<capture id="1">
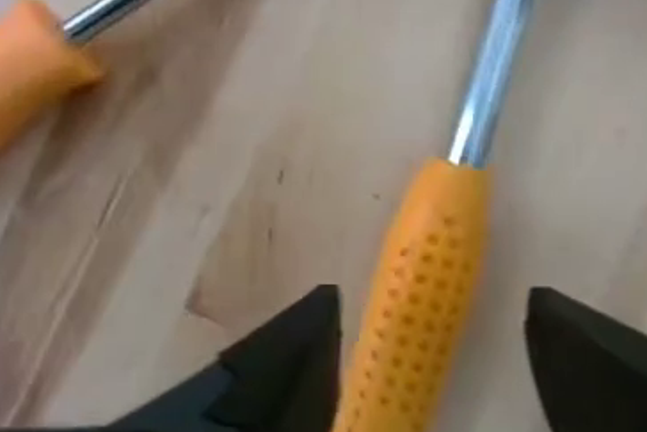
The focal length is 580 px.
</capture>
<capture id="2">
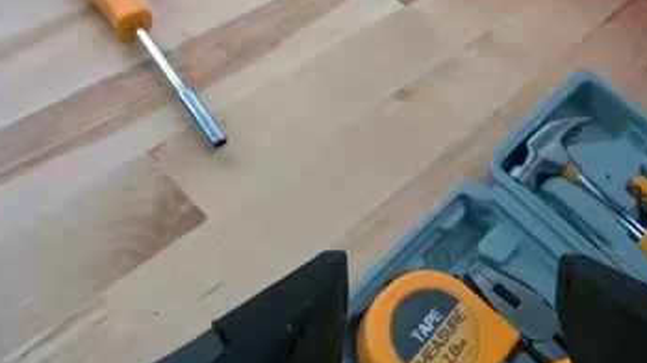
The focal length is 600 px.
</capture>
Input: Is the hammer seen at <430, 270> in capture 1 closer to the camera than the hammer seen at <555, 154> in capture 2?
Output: yes
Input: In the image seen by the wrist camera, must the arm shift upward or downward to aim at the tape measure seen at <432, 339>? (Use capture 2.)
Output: down
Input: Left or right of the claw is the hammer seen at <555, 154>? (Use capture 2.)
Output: right
